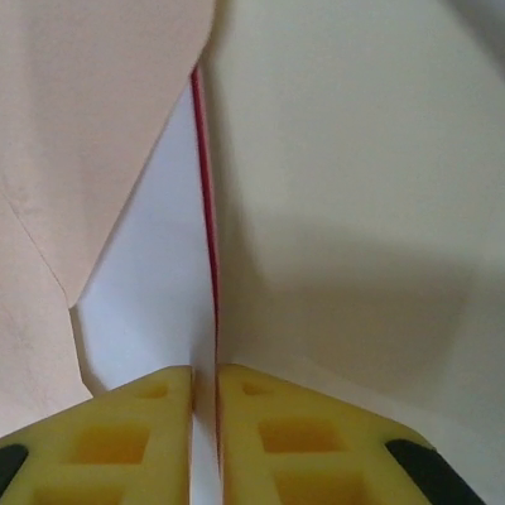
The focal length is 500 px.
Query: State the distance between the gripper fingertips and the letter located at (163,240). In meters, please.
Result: 0.030
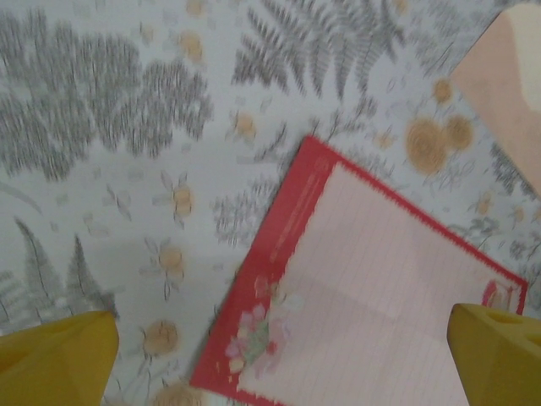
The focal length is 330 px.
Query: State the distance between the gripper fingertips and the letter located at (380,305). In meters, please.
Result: 0.166
